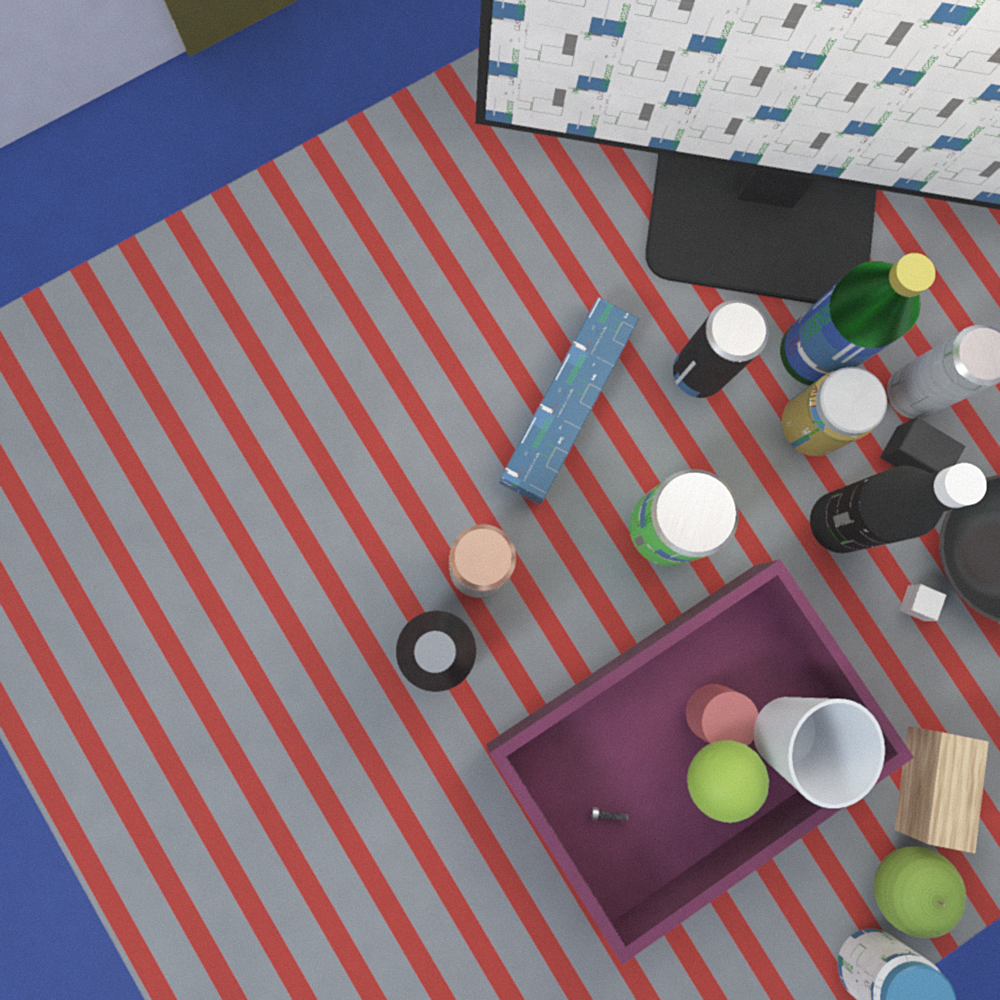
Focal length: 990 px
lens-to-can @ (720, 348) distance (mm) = 819
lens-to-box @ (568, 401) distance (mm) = 907
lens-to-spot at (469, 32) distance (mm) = 1731
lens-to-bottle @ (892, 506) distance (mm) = 782
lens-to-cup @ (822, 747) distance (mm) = 852
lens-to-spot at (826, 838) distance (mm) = 898
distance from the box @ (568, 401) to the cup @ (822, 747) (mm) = 376
